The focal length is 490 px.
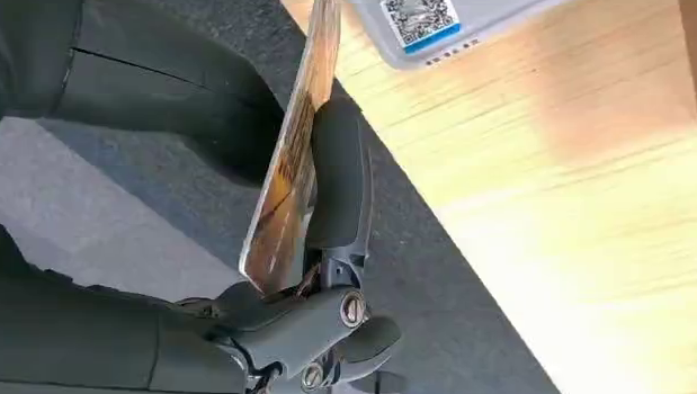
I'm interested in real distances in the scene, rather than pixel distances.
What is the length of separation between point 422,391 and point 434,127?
7.950 ft

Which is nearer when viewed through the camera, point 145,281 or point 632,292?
point 632,292

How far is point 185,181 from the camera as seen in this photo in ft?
4.793

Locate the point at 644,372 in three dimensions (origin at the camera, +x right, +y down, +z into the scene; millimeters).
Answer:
(256, 153, 444)

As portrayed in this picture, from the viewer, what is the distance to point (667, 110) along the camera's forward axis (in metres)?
0.245

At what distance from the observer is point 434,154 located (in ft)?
0.885

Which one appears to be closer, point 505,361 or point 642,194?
point 642,194

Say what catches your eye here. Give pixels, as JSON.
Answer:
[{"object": "card", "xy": [296, 133]}]

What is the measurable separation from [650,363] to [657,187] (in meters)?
0.226

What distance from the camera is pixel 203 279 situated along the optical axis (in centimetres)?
186.6

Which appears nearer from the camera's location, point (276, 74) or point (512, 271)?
point (512, 271)

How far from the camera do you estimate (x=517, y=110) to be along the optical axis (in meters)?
0.248

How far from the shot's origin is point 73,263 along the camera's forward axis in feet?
6.009

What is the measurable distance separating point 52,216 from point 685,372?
5.834 feet

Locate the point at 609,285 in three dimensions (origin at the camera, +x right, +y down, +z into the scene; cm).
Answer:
(17.9, 6.1, 35.2)

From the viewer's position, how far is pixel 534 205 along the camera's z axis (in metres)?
0.297

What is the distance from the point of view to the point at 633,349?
1.368 ft

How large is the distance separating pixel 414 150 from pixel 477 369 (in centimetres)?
218.3
